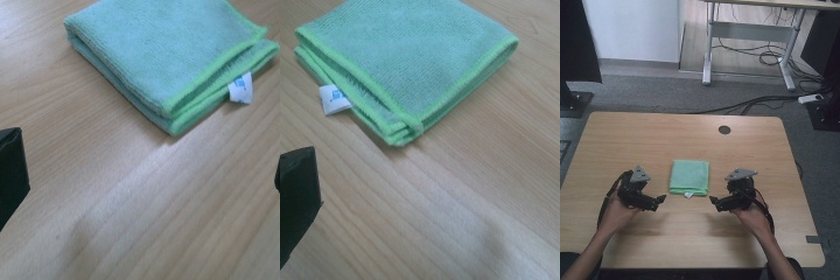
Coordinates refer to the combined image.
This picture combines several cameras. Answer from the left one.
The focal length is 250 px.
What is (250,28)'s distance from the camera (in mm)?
204

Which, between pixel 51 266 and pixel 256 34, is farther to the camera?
pixel 256 34

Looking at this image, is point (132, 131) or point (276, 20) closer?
point (132, 131)

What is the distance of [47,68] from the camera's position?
19.6 cm

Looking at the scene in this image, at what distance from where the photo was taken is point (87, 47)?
0.191 metres

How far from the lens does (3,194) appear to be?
72 millimetres

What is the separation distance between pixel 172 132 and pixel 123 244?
0.073m

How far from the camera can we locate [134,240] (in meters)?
0.136

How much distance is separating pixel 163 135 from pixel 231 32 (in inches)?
4.00

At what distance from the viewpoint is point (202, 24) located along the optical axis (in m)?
0.194

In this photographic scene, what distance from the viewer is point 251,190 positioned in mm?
152

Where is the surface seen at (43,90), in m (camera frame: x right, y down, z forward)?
(-0.071, -0.037, 0.185)

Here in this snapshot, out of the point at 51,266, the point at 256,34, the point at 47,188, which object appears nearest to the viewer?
the point at 51,266

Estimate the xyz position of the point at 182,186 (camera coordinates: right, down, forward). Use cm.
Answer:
(2.5, 2.8, 15.2)

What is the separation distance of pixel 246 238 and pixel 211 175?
0.039m

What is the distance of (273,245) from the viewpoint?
0.450ft

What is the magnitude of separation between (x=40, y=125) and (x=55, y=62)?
0.193ft
